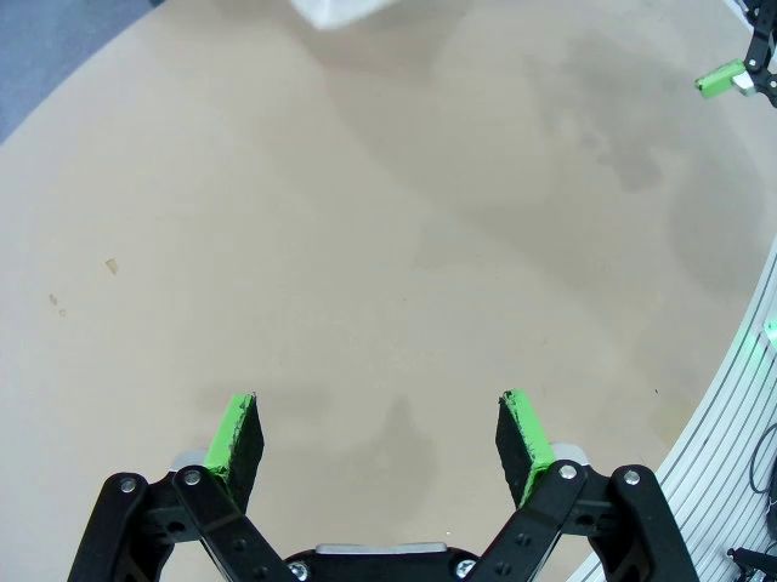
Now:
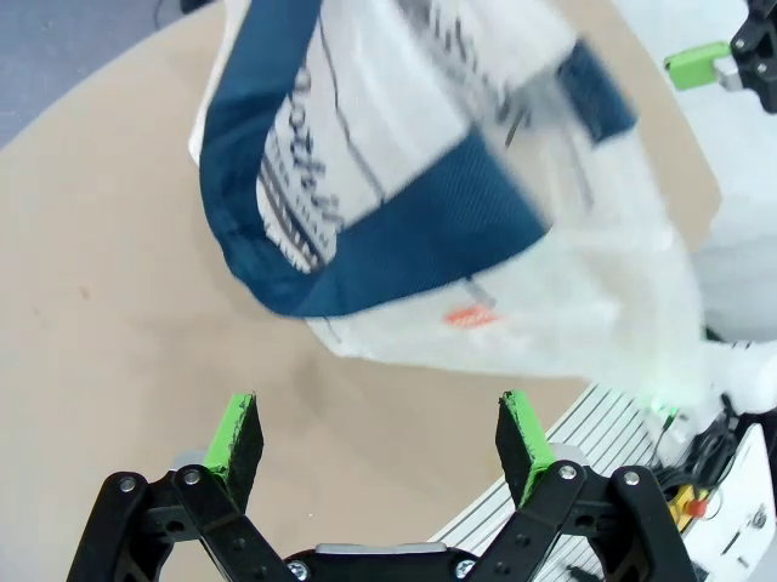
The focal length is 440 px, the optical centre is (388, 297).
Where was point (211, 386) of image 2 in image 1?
[289, 362]
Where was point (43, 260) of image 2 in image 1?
[59, 232]
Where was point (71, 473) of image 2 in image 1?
hidden
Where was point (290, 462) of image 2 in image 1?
[412, 460]
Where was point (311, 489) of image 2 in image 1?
[444, 495]
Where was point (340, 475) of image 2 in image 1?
[483, 470]
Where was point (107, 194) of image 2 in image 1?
[135, 143]
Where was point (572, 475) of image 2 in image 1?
on the gripper
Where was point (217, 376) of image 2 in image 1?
[296, 347]
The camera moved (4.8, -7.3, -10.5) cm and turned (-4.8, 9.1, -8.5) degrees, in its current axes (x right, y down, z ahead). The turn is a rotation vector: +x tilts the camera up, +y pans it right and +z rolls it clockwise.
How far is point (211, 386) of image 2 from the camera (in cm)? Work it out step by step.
Match in image 1: (289, 362)
Lens distortion: too large to triangulate
Estimated depth ≈ 36.5 cm
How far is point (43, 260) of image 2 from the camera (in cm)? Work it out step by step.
Match in image 1: (59, 232)
Lens distortion: too large to triangulate
Estimated depth ≈ 32.0 cm
